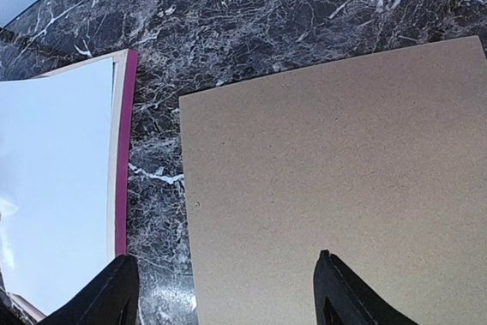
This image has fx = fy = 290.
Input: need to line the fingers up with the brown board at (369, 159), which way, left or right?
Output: right
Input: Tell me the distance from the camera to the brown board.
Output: 8.6in
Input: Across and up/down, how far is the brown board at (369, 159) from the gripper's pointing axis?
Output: right: 4.6in; down: 1.4in
